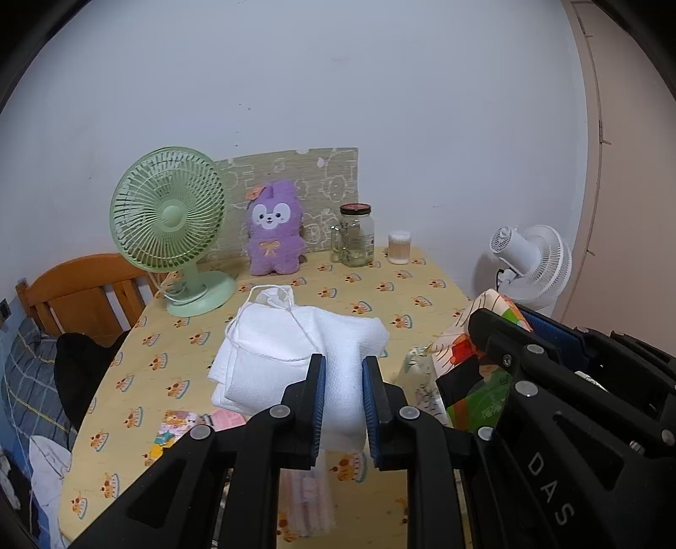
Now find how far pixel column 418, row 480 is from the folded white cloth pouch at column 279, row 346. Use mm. About 93 millimetres.
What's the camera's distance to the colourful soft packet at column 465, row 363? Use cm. About 13.4 centimetres.
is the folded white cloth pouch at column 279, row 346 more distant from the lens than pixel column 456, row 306 No.
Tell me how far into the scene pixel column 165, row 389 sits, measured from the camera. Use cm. About 30.6 centimetres.
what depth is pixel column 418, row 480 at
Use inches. About 1.9 inches.
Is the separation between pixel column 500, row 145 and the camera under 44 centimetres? No.
